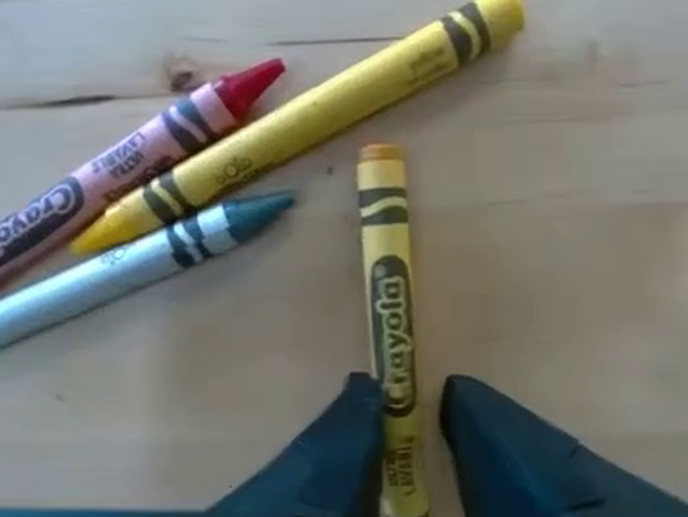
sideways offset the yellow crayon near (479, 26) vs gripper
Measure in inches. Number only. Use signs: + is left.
-0.3
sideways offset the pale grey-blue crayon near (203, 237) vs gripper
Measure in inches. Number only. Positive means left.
1.6
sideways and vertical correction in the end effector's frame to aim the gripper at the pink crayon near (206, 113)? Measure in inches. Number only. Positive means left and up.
(1.5, 2.1)
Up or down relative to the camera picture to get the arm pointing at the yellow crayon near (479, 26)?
up
